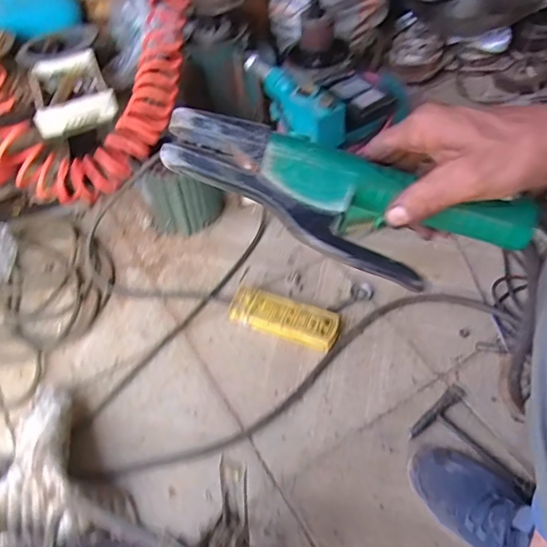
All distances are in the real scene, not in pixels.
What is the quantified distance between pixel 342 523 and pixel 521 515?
21.9 cm

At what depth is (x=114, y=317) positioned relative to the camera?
87.1cm

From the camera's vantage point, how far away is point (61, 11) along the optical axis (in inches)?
41.17

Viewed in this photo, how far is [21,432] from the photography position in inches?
28.12

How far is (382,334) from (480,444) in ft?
0.700

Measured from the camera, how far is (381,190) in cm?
34.3

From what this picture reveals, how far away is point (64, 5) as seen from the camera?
1051 millimetres

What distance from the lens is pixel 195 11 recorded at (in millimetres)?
986

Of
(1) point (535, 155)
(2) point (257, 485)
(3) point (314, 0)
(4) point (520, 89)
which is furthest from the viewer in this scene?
(4) point (520, 89)

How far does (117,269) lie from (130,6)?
0.552 metres

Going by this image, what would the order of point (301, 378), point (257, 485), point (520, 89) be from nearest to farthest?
1. point (257, 485)
2. point (301, 378)
3. point (520, 89)

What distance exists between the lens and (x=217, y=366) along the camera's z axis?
808mm

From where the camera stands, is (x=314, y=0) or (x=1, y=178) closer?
(x=1, y=178)

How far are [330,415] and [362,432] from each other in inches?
2.00

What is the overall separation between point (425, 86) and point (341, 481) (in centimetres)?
93.1

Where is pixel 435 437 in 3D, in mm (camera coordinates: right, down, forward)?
(229, 232, 724)

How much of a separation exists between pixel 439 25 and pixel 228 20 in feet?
1.563

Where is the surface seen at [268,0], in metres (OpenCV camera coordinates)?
(-0.012, -0.653, 1.204)

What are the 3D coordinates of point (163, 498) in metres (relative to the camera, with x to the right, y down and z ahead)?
(-0.150, 0.307, 0.697)

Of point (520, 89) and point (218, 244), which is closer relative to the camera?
point (218, 244)

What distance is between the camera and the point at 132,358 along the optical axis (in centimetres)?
82.8

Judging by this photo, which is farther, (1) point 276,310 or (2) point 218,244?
(2) point 218,244

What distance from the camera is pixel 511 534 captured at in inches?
22.13
